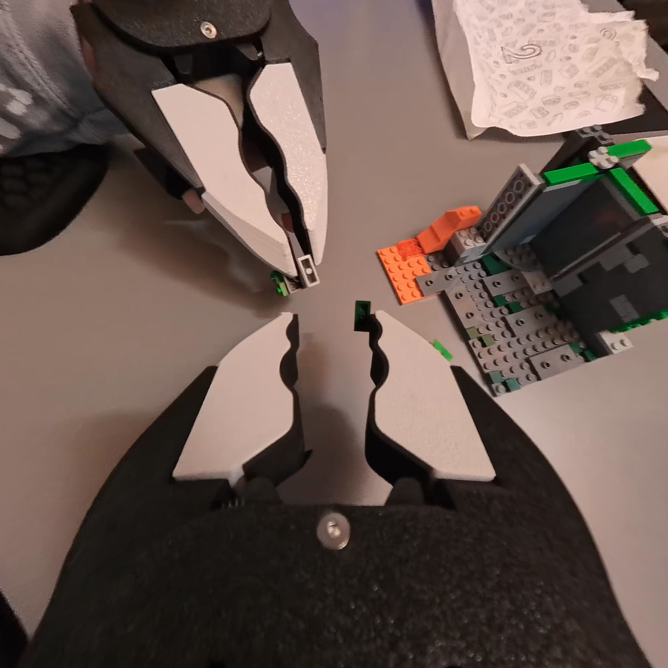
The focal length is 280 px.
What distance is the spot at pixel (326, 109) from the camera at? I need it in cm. 27.3
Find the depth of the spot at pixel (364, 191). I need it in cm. 24.0
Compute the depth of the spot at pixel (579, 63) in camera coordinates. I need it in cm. 28.7
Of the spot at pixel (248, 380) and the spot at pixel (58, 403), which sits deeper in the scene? spot at pixel (58, 403)
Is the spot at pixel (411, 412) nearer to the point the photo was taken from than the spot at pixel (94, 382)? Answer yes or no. Yes.
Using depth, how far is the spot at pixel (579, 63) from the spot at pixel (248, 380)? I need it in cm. 44.9
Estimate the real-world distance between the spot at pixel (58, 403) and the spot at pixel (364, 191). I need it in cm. 26.4
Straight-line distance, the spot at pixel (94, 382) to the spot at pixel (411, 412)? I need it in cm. 19.7
